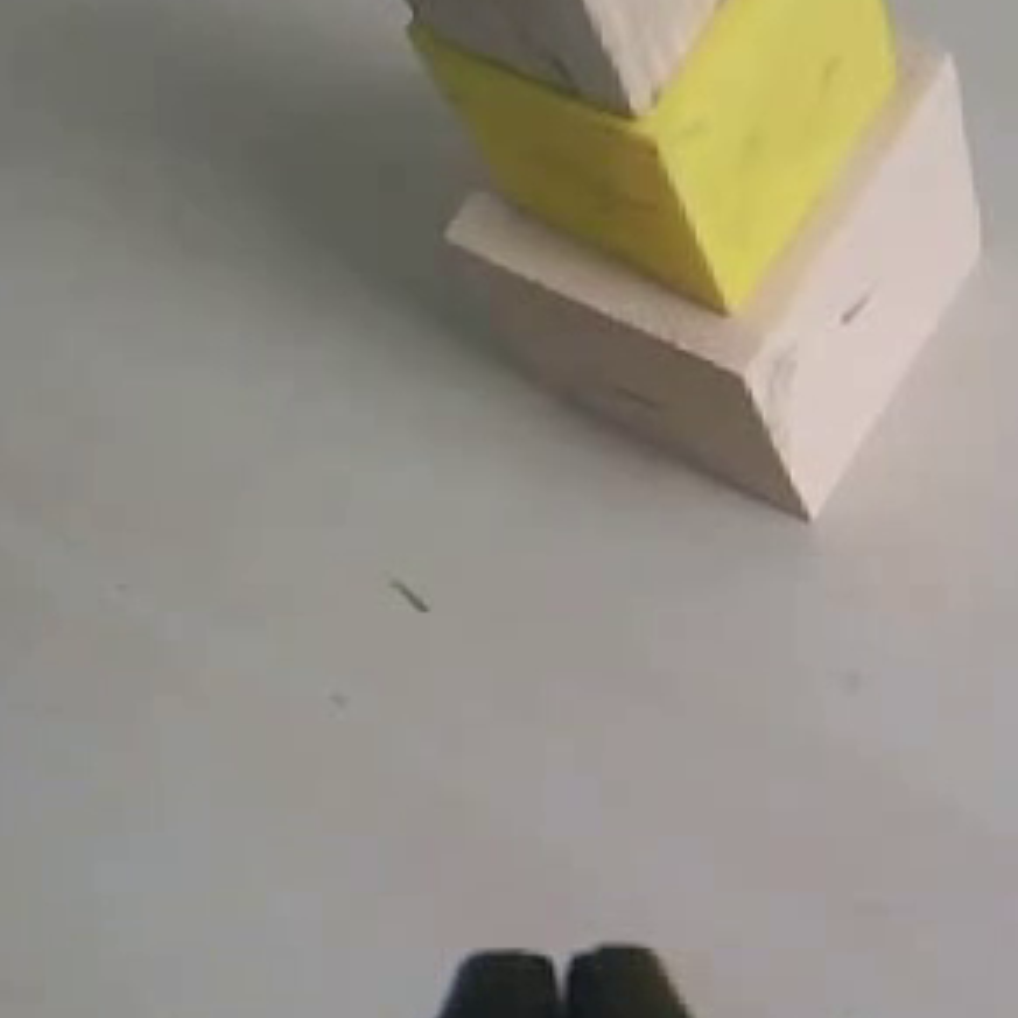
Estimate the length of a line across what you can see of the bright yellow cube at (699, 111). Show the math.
True size ≈ 8.3 cm
Edges: (507, 197), (891, 26)
Size in the image = √((891 − 507)² + (197 − 26)²) = 420 px
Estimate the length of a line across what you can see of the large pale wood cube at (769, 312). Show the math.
True size ≈ 11.0 cm
Edges: (548, 388), (978, 241)
Size in the image = √((978 − 548)² + (388 − 241)²) = 454 px
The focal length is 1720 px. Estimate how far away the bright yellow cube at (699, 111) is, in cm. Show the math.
Depth = focal length × true size ÷ size in the image = 1720 × 8.3 ÷ 420 = 34.0 cm
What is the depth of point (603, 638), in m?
0.426
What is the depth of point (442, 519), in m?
0.452
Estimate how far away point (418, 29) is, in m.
0.321
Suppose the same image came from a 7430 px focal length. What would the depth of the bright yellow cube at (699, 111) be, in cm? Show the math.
Depth = focal length × true size ÷ size in the image = 7430 × 8.3 ÷ 420 = 146.8 cm
